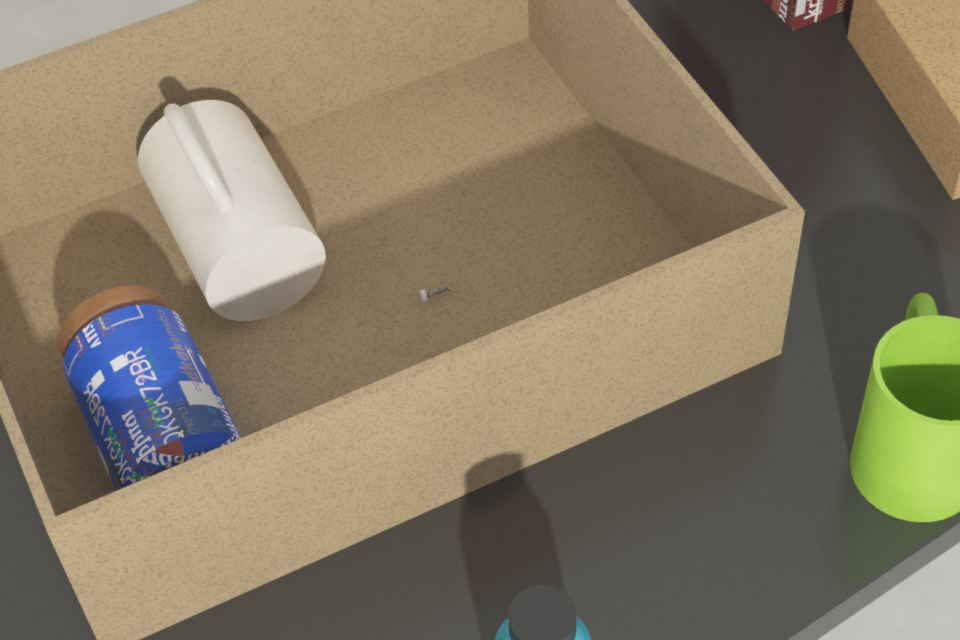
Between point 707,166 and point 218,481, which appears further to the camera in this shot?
point 707,166

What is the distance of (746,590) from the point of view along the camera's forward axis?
2.838 ft

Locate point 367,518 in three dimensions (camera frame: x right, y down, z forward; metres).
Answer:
(-0.058, 0.102, 0.879)

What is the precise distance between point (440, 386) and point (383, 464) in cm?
5.6

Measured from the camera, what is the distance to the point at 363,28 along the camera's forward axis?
104.4 cm

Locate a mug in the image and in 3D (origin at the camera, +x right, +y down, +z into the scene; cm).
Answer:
[902,440], at (20.8, 5.9, 83.8)

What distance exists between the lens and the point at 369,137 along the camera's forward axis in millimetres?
1068

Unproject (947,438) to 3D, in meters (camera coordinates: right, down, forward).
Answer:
(0.226, 0.057, 0.824)

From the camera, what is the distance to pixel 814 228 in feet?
3.318

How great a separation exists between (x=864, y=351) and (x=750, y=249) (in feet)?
0.431

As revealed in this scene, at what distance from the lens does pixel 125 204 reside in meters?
1.041

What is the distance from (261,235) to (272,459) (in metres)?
0.171

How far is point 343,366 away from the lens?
95.8 cm

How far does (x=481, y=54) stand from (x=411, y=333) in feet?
0.756

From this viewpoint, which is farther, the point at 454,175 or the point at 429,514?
the point at 454,175

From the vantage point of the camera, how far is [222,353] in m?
0.967

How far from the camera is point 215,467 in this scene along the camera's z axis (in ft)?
2.579
